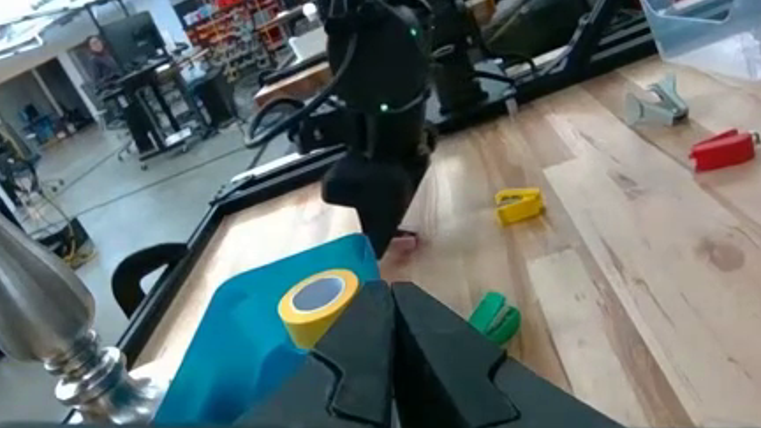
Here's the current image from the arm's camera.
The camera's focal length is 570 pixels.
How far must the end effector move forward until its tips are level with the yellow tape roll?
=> roughly 265 mm
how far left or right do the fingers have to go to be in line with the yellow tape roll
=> left: 32 mm
